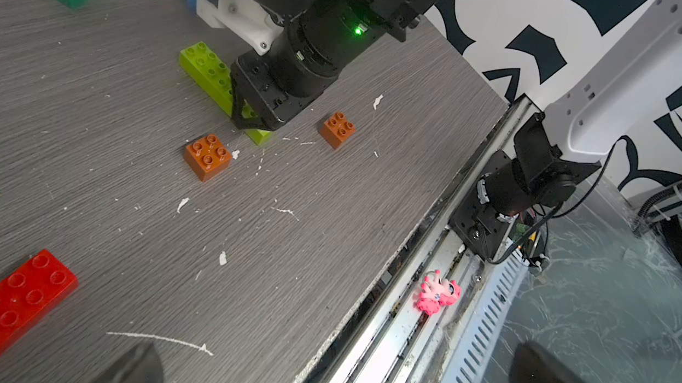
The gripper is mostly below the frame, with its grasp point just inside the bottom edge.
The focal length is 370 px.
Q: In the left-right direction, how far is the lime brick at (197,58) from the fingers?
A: Approximately 14.5cm to the left.
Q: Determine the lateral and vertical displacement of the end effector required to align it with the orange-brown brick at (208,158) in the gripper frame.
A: It's 11.6cm to the left and 7.2cm down in the gripper's frame.
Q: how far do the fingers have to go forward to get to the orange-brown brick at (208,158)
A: Around 25.3cm forward.
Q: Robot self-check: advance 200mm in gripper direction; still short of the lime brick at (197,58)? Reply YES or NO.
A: YES
